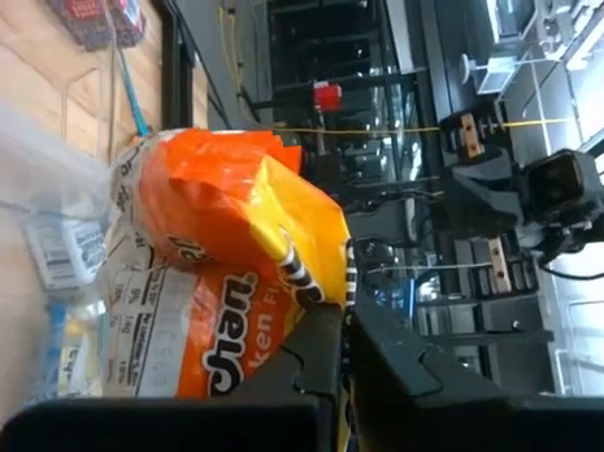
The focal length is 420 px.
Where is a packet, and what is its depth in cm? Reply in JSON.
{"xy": [229, 253], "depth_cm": 9.7}
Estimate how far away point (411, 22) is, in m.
5.113
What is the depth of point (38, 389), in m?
0.310
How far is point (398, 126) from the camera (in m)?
5.095
